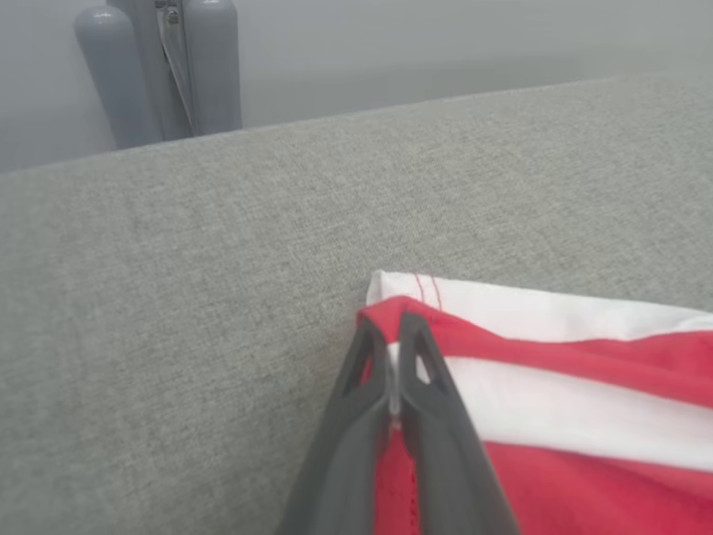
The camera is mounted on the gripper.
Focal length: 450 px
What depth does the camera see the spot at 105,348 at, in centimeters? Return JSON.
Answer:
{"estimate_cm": 10.7}
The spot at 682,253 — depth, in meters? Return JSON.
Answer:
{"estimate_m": 0.168}
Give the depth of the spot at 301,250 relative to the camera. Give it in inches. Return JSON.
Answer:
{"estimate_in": 5.2}
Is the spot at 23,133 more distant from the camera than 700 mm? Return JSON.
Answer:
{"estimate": false}
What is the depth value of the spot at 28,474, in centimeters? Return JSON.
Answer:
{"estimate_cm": 9.1}
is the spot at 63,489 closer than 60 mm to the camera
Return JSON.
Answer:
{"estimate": false}
